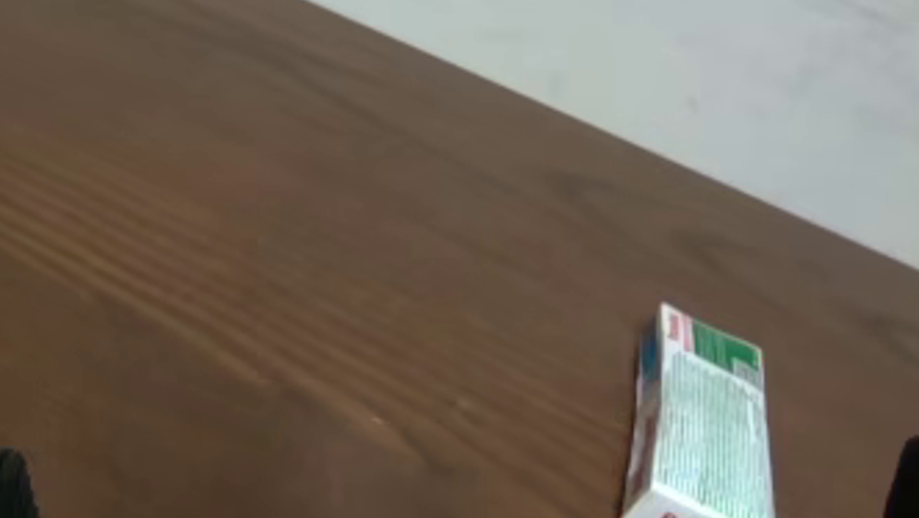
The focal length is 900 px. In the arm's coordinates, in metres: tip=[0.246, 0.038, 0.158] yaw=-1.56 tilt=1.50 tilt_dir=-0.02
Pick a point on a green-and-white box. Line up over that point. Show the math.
Green-and-white box: pixel (701, 463)
Spot straight below the gripper: below the image
Error right in the image ~ 0.151 m
Error up in the image ~ 0.163 m
Image right, in the arm's axes = (cos(yaw), sin(yaw)) = (cos(-1.56), sin(-1.56)) = (0.011, -1.000)
Image up, in the arm's axes = (-sin(yaw), cos(yaw)) = (1.000, 0.011)
Move = error right * image right + error up * image up = 0.151 * (0.011, -1.000) + 0.163 * (1.000, 0.011) = (0.165, -0.149) m
New position = tip + move = (0.246, 0.038) + (0.165, -0.149) = (0.411, -0.111) m
Length of the move = sqrt(0.165**2 + (-0.149)**2) = 0.222 m
Lined up before moving (within 0.02 m)? 0.222 >= 0.02, so no
